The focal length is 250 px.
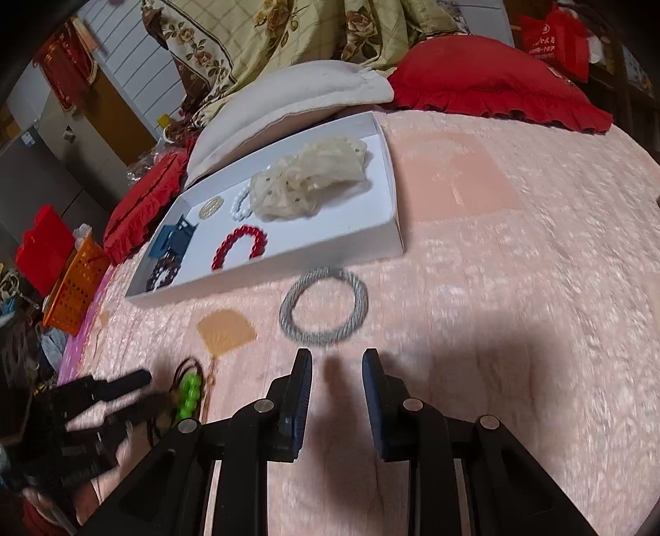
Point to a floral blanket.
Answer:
(288, 32)

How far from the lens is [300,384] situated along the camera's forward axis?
0.095m

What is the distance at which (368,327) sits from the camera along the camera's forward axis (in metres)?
0.147

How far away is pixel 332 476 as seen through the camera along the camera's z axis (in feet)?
0.355

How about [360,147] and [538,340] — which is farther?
[360,147]

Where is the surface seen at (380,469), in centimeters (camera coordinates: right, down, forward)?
(2.4, 8.7, 10.2)

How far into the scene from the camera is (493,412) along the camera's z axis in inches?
3.76

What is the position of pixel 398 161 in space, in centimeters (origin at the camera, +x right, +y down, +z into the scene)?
(6.5, -13.0, 22.0)

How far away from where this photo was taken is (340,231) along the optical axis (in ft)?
0.648

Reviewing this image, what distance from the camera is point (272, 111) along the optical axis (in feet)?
1.018

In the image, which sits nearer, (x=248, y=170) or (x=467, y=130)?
(x=467, y=130)

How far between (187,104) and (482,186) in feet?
3.681

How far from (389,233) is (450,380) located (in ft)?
0.296

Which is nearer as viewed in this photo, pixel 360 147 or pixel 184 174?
pixel 360 147

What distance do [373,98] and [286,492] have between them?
421 millimetres

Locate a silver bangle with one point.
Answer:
[324, 305]

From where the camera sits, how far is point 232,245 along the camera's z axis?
0.812ft

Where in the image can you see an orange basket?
(74,288)

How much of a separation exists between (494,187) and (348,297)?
14.9 centimetres

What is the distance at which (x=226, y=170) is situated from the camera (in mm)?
328

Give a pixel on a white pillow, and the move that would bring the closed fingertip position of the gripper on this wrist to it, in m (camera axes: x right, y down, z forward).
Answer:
(288, 98), offset (-0.066, -0.328, 0.167)
